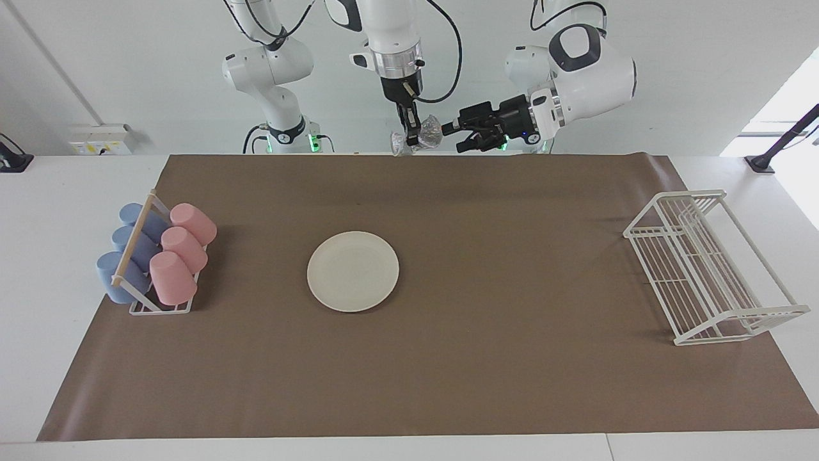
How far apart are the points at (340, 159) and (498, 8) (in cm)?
87.9
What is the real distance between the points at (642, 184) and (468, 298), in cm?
68.4
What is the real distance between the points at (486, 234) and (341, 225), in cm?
39.7
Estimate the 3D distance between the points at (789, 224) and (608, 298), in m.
0.655
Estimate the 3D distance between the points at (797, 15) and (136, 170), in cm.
250.2
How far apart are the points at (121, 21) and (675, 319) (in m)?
2.062
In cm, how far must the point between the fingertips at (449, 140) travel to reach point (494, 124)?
9.9
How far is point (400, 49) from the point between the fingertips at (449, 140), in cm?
22.5
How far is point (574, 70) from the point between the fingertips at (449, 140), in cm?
25.5
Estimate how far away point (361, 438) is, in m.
0.778
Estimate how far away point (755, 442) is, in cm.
79.1
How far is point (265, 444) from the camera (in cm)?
77.1
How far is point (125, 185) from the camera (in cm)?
114.9
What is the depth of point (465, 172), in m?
1.212
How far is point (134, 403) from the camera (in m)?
0.810
